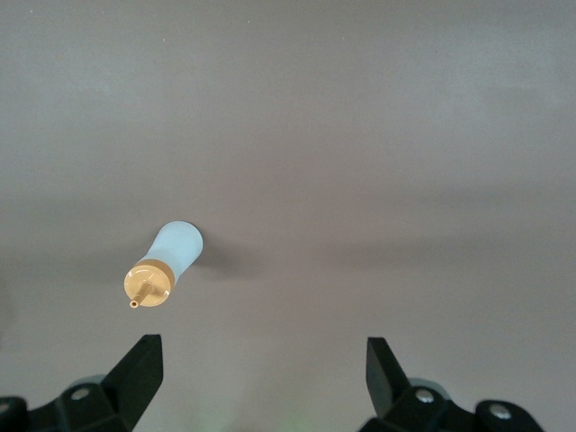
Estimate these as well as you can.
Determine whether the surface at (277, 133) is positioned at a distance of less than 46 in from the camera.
yes
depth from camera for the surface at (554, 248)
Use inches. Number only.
21.9
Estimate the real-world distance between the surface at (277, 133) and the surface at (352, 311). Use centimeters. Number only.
31.4
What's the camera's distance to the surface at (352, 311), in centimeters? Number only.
58.1
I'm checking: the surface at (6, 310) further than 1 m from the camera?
no
